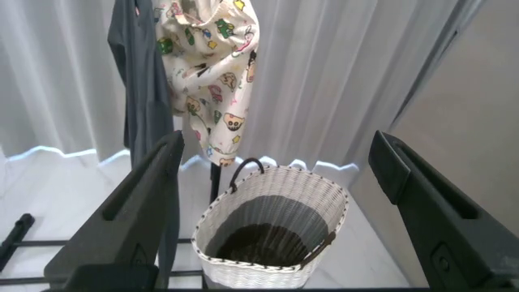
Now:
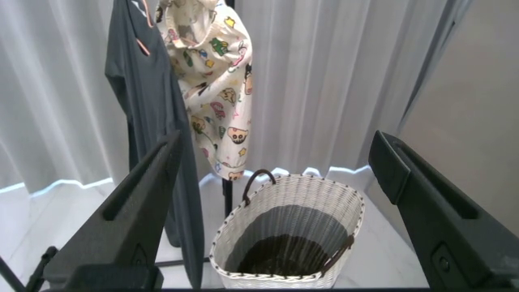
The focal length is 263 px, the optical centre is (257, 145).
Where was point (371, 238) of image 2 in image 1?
[349, 234]
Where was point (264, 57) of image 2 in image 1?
[265, 43]
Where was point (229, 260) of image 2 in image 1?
[210, 245]
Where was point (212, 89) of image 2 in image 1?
[213, 72]
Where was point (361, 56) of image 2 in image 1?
[361, 54]
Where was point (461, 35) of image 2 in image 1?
[461, 45]
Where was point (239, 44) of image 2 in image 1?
[246, 28]
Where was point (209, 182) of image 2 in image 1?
[195, 164]
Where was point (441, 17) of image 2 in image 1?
[445, 25]
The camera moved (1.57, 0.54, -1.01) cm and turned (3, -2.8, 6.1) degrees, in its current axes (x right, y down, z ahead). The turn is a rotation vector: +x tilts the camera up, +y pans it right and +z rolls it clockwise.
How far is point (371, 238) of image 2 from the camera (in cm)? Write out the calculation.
Match in image 1: (349, 234)
Lens distortion: small
Corrected for the turn = (349, 234) rotated by (-3, 2.8, -6.1) degrees = (376, 240)
Shift in x = 376 - 371 = 5 px, too small to triangulate
Estimated depth: about 130.5 cm
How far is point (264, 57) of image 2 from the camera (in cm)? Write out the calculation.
Match in image 1: (265, 43)
Lens distortion: small
Corrected for the turn = (265, 43) rotated by (-3, 2.8, -6.1) degrees = (268, 57)
Shift in x = 268 - 264 = 4 px, too small to triangulate
Estimated depth: about 124.8 cm
